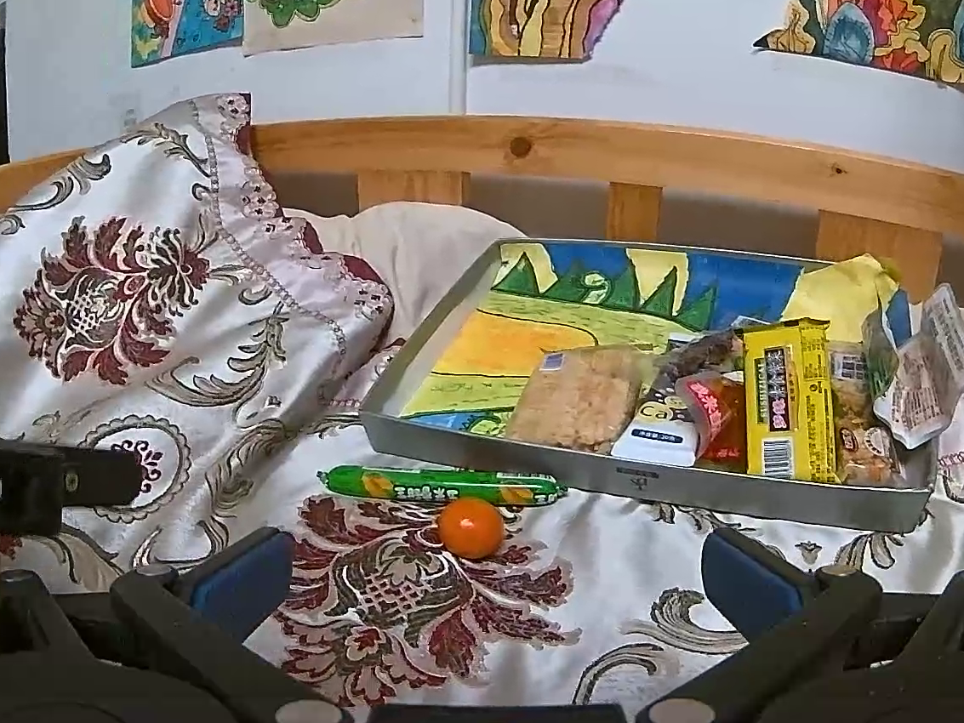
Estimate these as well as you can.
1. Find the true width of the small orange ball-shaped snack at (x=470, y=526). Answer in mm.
34 millimetres
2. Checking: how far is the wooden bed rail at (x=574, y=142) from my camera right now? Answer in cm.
53.5 centimetres
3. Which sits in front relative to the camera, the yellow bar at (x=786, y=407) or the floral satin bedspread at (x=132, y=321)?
The yellow bar
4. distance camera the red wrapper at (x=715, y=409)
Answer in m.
0.324 metres
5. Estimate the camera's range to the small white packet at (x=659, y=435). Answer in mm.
342 millimetres
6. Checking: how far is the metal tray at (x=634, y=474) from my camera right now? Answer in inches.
13.3 inches
